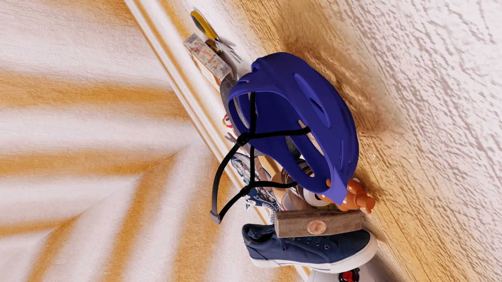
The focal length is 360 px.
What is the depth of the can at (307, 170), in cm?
72.2
